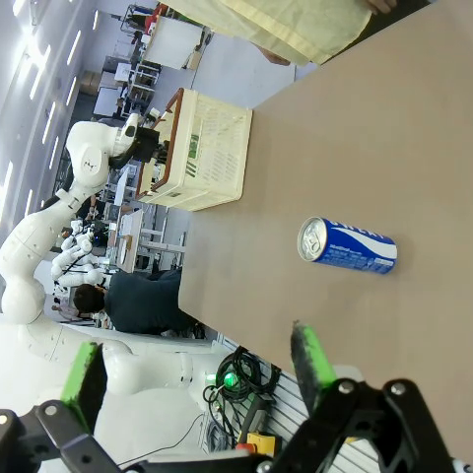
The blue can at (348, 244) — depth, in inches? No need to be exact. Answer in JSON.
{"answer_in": 15}
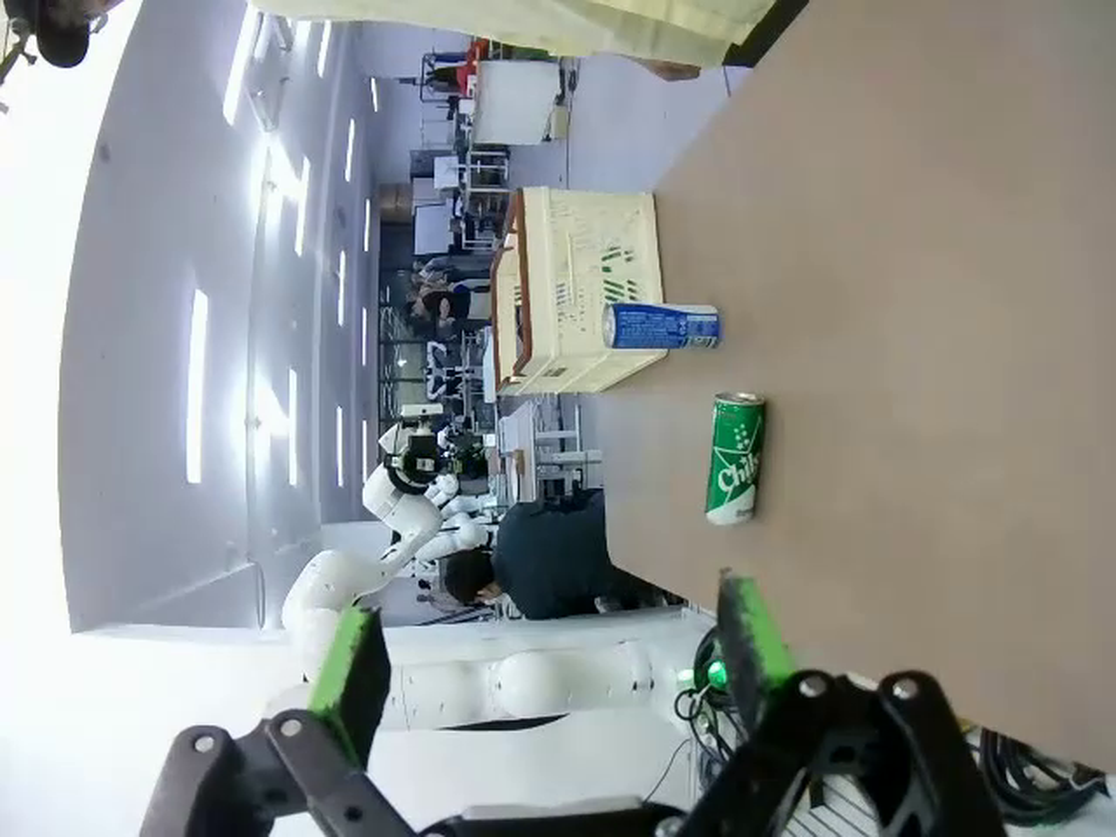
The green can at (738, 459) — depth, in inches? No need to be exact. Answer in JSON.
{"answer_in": 24}
